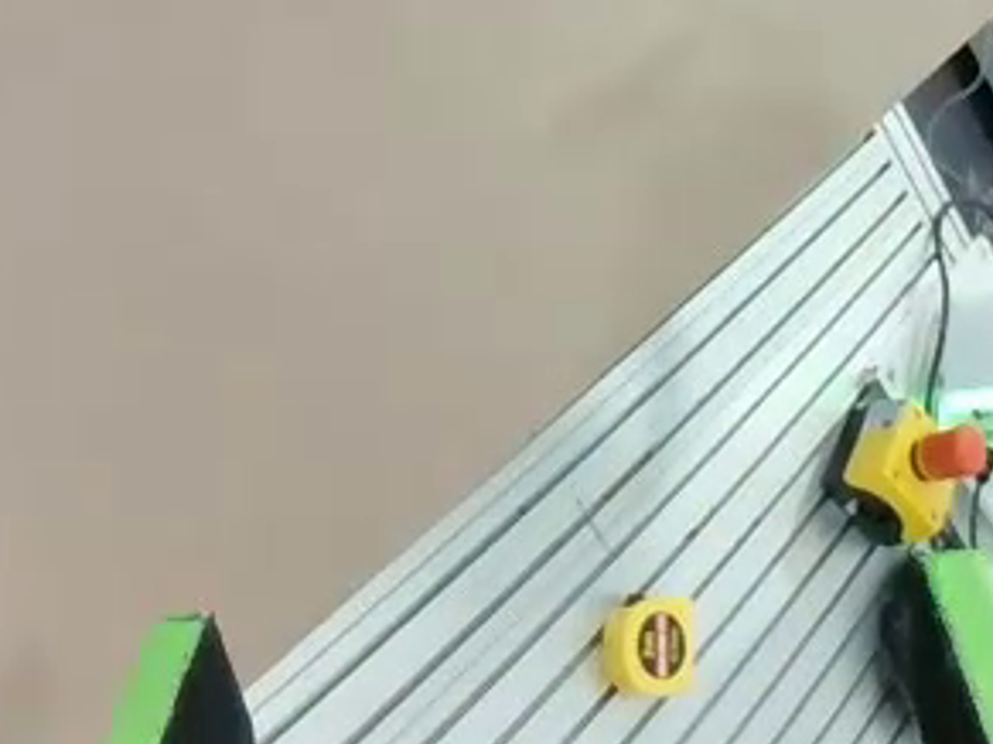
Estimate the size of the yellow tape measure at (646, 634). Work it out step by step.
Actual size ≈ 6.0 cm
Edges: (646, 595), (646, 697)
Size in pixels = 697 − 595 = 102 px
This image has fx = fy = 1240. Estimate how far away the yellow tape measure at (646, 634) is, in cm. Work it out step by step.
Distance from the camera = focal length × actual size ÷ size in pixels = 1240 × 6.0 ÷ 102 = 72.9 cm
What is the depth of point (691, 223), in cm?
63.4
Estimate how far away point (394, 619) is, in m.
0.618
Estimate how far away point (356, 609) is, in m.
0.607
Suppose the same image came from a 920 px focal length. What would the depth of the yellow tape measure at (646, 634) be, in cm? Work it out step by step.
Distance from the camera = focal length × actual size ÷ size in pixels = 920 × 6.0 ÷ 102 = 54.1 cm
